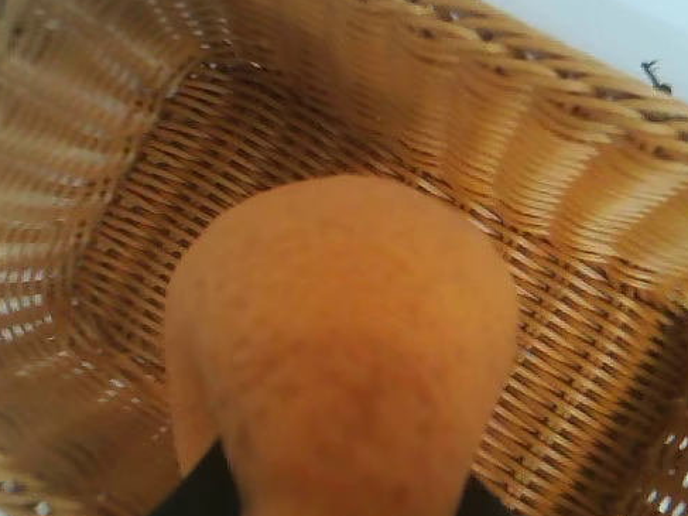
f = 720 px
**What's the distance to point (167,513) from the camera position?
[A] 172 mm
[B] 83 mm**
B

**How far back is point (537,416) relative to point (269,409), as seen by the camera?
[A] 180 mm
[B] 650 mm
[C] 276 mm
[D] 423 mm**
A

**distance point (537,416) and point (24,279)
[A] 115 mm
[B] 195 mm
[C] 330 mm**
B

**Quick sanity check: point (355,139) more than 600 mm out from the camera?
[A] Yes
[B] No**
B

